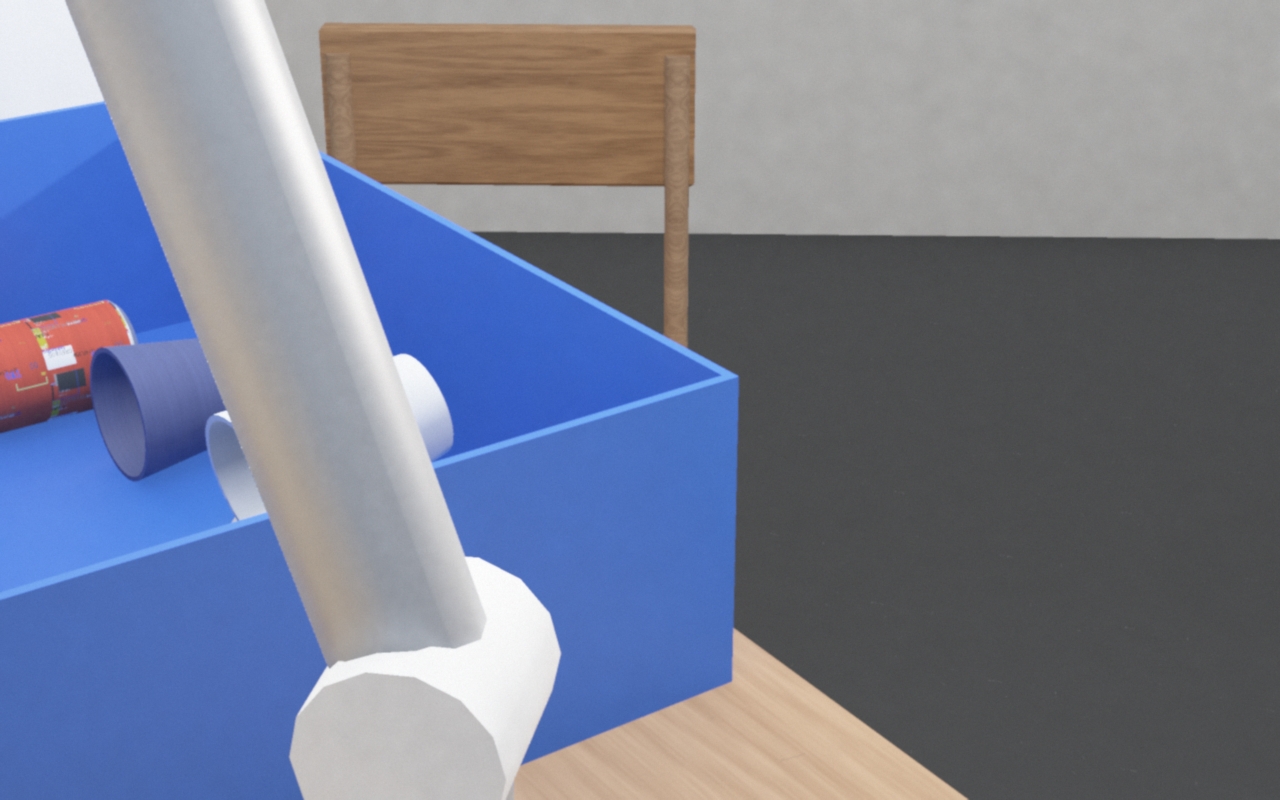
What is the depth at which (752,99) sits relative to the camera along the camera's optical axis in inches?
161.80

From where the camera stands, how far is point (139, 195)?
1459 mm

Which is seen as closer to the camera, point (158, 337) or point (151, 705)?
point (151, 705)

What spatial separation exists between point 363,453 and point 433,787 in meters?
0.112

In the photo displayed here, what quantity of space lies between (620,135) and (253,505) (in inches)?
56.41

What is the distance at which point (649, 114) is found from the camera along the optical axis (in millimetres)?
2417

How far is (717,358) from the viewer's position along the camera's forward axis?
144.41 inches

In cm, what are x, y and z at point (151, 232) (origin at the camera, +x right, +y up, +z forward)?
(-33.6, 11.5, 147.4)

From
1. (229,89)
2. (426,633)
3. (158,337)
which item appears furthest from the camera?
(158,337)

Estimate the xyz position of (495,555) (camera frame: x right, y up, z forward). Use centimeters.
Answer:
(-6.5, -7.0, 96.8)

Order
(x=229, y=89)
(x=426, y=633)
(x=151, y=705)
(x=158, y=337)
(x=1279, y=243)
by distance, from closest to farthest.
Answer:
(x=229, y=89) → (x=426, y=633) → (x=151, y=705) → (x=158, y=337) → (x=1279, y=243)

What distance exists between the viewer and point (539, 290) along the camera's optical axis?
1141mm

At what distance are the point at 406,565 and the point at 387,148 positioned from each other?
5.939 ft

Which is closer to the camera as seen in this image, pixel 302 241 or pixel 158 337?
pixel 302 241

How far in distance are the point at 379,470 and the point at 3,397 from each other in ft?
2.352

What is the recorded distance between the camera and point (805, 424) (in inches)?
135.00

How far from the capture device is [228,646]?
89.8cm

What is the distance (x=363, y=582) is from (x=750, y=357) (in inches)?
118.64

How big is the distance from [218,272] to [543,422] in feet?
1.778

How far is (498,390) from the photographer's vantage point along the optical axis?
120.5cm

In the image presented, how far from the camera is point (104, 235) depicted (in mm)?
1454

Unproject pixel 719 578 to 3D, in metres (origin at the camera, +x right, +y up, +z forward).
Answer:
(0.039, -0.088, 1.059)
